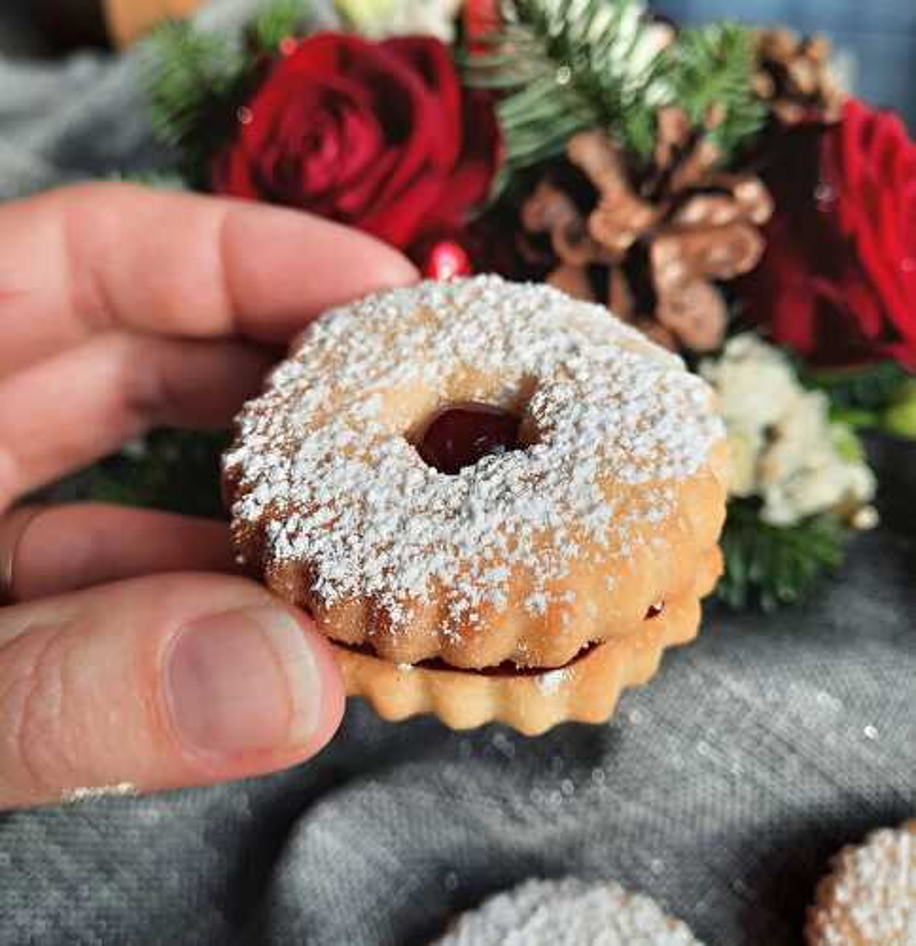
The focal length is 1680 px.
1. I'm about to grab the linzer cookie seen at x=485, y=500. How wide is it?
about 0.052 metres
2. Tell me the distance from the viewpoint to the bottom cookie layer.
about 0.178 metres
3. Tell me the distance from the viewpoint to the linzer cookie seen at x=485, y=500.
about 0.170 metres
